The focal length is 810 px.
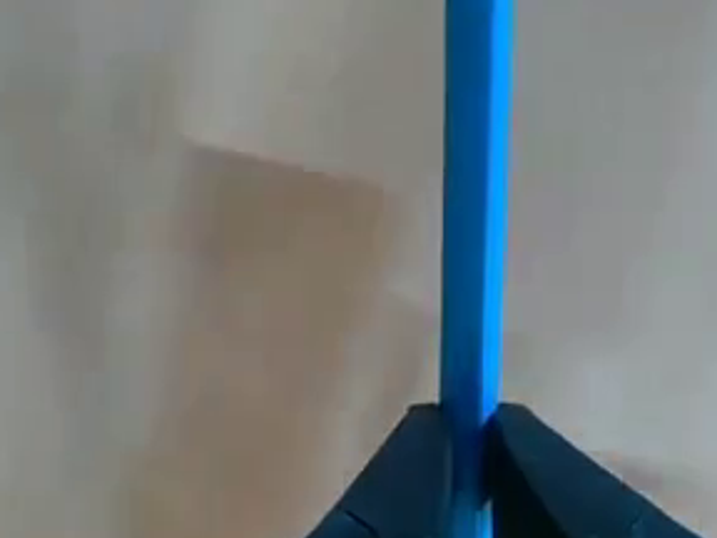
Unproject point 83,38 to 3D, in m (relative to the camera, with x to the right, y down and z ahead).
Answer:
(-0.047, -0.040, 0.144)

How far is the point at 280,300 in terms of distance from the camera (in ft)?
0.51

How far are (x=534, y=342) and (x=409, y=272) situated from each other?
29 mm

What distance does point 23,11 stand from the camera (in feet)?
0.47

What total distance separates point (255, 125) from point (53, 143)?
1.41 inches

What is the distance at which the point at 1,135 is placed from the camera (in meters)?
0.15

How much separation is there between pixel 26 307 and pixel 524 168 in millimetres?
96

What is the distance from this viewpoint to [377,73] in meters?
0.15

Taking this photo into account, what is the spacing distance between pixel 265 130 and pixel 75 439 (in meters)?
0.07

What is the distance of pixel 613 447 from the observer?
0.540 feet

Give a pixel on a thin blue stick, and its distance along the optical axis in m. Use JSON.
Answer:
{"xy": [476, 128], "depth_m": 0.099}

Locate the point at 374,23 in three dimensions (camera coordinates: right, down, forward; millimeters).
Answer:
(3, -43, 145)

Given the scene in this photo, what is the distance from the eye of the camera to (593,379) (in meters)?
0.16

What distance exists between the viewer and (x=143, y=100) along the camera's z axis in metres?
0.15

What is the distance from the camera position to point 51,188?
149 millimetres
